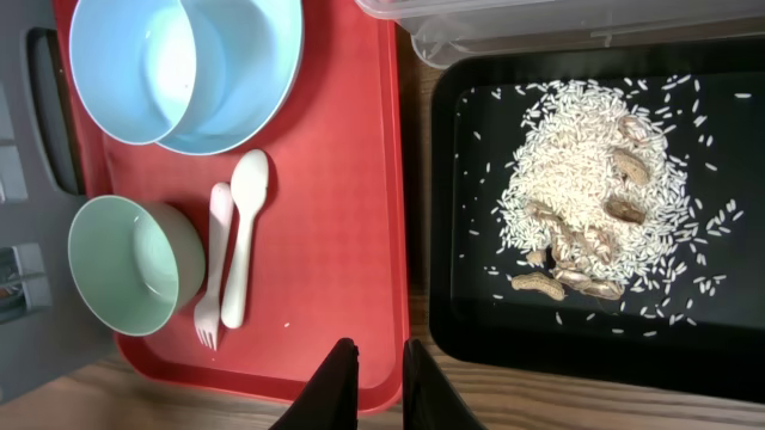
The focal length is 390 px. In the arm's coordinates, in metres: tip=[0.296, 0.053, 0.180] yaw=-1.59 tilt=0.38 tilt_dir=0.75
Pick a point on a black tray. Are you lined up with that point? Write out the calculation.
Black tray: pixel (702, 358)
Where the gripper would land: (450, 225)
Gap right in the picture ≈ 0.156 m
Gap up in the picture ≈ -0.075 m
Picture right, in the arm's axes = (cos(yaw), sin(yaw)) = (cos(-1.59), sin(-1.59)) = (-0.019, -1.000)
Picture up, in the arm's axes = (-sin(yaw), cos(yaw)) = (1.000, -0.019)
Move = gap right * picture right + gap up * picture up = 0.156 * (-0.019, -1.000) + (-0.075) * (1.000, -0.019) = (-0.078, -0.155) m
New position = tip + move = (0.296, 0.053) + (-0.078, -0.155) = (0.218, -0.102) m
Length of the move = sqrt((-0.078)^2 + (-0.155)^2) = 0.174 m
Lined up (within 0.02 m)? 0.174 >= 0.02, so no
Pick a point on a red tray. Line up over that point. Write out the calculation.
Red tray: pixel (328, 275)
Where the gripper would land: (450, 225)
Gap right in the picture ≈ -0.095 m
Gap up in the picture ≈ -0.049 m
Picture right, in the arm's axes = (cos(yaw), sin(yaw)) = (cos(-1.59), sin(-1.59)) = (-0.019, -1.000)
Picture up, in the arm's axes = (-sin(yaw), cos(yaw)) = (1.000, -0.019)
Move = gap right * picture right + gap up * picture up = -0.095 * (-0.019, -1.000) + (-0.049) * (1.000, -0.019) = (-0.047, 0.096) m
New position = tip + move = (0.296, 0.053) + (-0.047, 0.096) = (0.249, 0.149) m
Length of the move = sqrt((-0.047)^2 + 0.096^2) = 0.107 m
Lined up to begin with (within 0.02 m)? 0.107 >= 0.02, so no
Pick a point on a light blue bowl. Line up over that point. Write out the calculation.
Light blue bowl: pixel (145, 43)
Where the gripper would land: (450, 225)
Gap right in the picture ≈ -0.256 m
Gap up in the picture ≈ 0.137 m
Picture right, in the arm's axes = (cos(yaw), sin(yaw)) = (cos(-1.59), sin(-1.59)) = (-0.019, -1.000)
Picture up, in the arm's axes = (-sin(yaw), cos(yaw)) = (1.000, -0.019)
Move = gap right * picture right + gap up * picture up = -0.256 * (-0.019, -1.000) + 0.137 * (1.000, -0.019) = (0.142, 0.253) m
New position = tip + move = (0.296, 0.053) + (0.142, 0.253) = (0.438, 0.306) m
Length of the move = sqrt(0.142^2 + 0.253^2) = 0.290 m
Lined up to begin with (within 0.02 m)? 0.290 >= 0.02, so no
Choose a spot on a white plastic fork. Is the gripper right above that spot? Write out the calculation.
White plastic fork: pixel (221, 202)
Where the gripper would land: (450, 225)
Gap right in the picture ≈ -0.187 m
Gap up in the picture ≈ 0.007 m
Picture right, in the arm's axes = (cos(yaw), sin(yaw)) = (cos(-1.59), sin(-1.59)) = (-0.019, -1.000)
Picture up, in the arm's axes = (-sin(yaw), cos(yaw)) = (1.000, -0.019)
Move = gap right * picture right + gap up * picture up = -0.187 * (-0.019, -1.000) + 0.007 * (1.000, -0.019) = (0.011, 0.187) m
New position = tip + move = (0.296, 0.053) + (0.011, 0.187) = (0.307, 0.240) m
Length of the move = sqrt(0.011^2 + 0.187^2) = 0.187 m
Lined up (within 0.02 m)? 0.187 >= 0.02, so no
